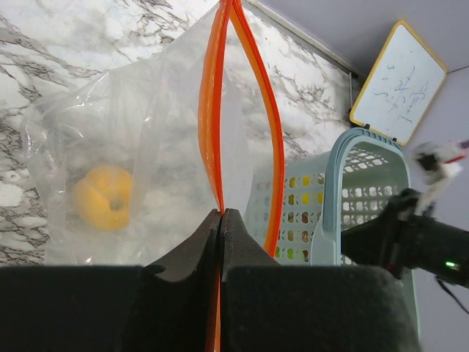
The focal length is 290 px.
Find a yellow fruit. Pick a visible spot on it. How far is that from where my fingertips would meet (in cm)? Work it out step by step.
Where the fingertips would meet: pixel (223, 215), depth ≈ 14.9 cm
Yellow fruit: pixel (101, 193), depth ≈ 30.4 cm
Ahead = object depth − fingertip depth = 30.4 − 14.9 = 15.5 cm
Right of the fingertips ≈ -13.7 cm
Down from the fingertips ≈ -0.4 cm
Distance = √(ahead² + right² + down²) = √(15.5² + (-13.7)² + (-0.4)²) = 20.7 cm
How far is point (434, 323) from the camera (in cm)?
69.0
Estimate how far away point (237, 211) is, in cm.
14.0
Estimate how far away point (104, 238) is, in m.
0.31
